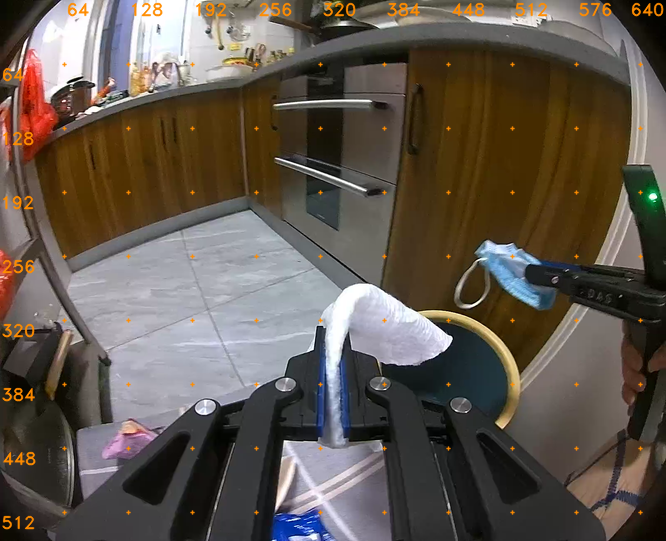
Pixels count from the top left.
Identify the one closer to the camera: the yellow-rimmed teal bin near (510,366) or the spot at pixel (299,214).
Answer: yellow-rimmed teal bin near (510,366)
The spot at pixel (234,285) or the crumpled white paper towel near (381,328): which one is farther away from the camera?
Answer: spot at pixel (234,285)
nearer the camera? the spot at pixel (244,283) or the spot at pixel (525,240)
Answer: spot at pixel (525,240)
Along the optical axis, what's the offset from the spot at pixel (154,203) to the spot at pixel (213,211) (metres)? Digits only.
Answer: 0.259
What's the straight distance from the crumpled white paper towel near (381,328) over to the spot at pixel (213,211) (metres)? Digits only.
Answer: 1.469
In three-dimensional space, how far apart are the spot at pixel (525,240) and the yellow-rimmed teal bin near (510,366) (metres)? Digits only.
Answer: 0.216
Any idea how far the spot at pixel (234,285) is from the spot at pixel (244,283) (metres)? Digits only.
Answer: 0.037
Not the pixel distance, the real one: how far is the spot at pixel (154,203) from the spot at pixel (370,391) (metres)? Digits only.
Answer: 1.461
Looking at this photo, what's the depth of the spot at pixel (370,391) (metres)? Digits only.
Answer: 0.074
